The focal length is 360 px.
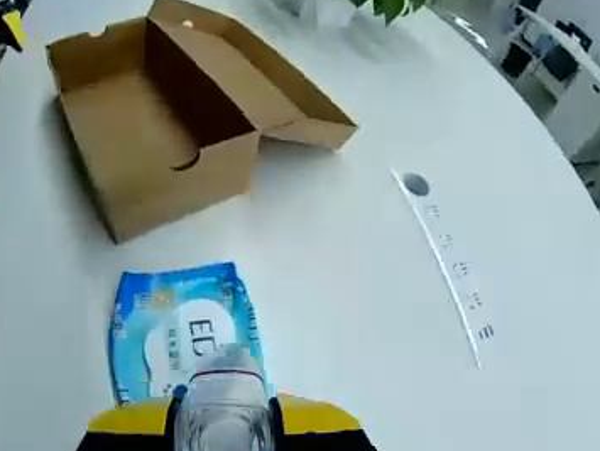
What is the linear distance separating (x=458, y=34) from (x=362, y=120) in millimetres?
727

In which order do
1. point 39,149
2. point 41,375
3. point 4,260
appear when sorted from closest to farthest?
point 41,375
point 4,260
point 39,149

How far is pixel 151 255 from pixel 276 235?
0.130 meters

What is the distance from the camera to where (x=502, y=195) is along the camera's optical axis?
524 mm

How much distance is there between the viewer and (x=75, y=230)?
0.315 m

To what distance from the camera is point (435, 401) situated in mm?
319

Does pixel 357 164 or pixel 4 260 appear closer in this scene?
pixel 4 260

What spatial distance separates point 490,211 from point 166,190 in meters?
0.454

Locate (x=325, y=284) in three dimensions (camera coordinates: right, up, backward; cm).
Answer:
(2.6, -5.9, -35.6)

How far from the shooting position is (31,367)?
0.232 metres

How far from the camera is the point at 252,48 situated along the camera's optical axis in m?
0.501

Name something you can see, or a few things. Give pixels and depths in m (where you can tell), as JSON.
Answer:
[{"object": "blue wipes pack", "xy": [190, 350], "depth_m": 0.255}, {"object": "shoe box", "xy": [183, 105], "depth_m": 0.434}, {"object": "white desk", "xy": [409, 350], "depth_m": 0.342}, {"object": "clear bottle", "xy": [223, 434]}]

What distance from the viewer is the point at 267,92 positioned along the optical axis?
0.460 m

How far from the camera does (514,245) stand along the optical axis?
0.469 m

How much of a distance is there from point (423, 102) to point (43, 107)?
2.057 ft

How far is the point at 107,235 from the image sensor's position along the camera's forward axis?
32.2 cm

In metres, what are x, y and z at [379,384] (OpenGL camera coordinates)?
(0.082, -0.150, -0.315)

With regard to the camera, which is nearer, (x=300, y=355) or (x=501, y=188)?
(x=300, y=355)
